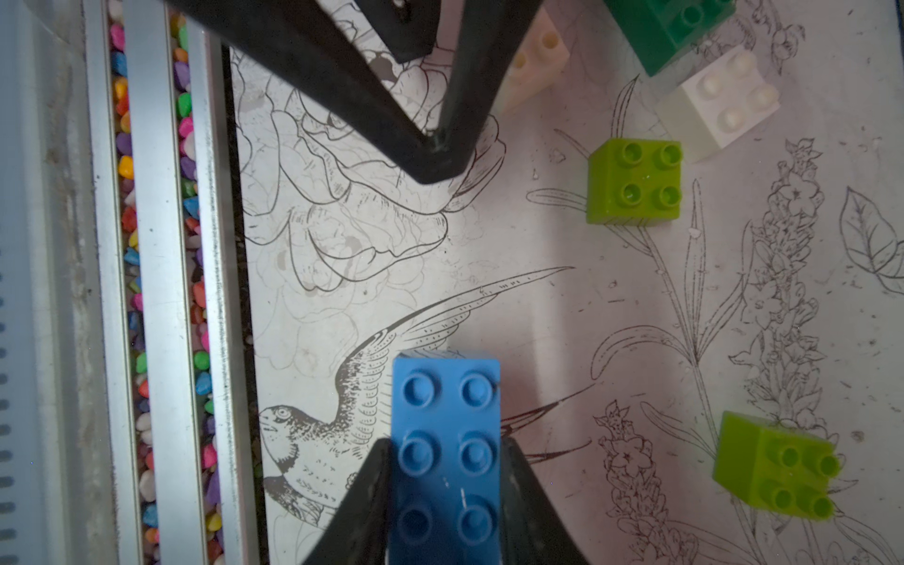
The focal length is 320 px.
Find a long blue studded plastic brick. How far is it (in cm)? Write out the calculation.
Position in the image: (444, 516)
Edges: (393, 459), (498, 459)
Span in the image = 498 − 393 = 105 px
True span ≈ 2.8 cm
Depth = focal length × true span ÷ span in the image = 320 × 2.8 ÷ 105 = 8.5 cm
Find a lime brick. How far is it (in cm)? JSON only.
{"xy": [777, 465], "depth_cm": 13.2}
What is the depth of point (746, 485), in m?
0.136
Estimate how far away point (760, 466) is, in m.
0.133
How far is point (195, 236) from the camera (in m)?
0.156
